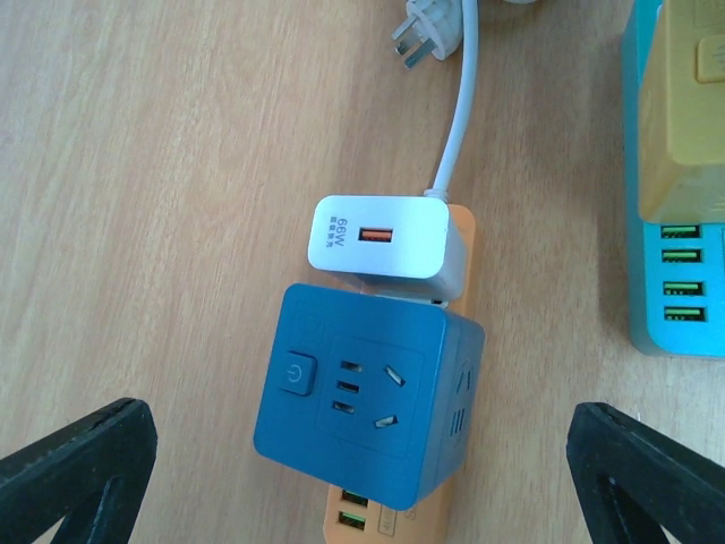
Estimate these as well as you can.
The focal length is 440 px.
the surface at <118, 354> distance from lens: 30 centimeters
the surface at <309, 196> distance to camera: 26 centimeters
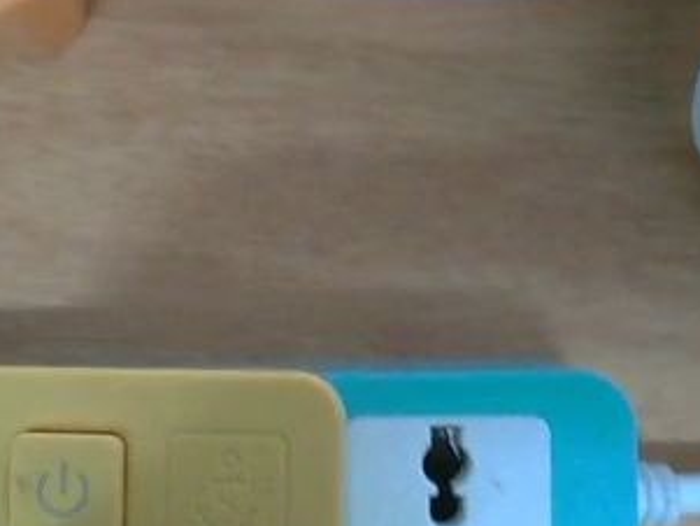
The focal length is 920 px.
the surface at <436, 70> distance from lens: 19 centimeters
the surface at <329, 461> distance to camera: 10 centimeters
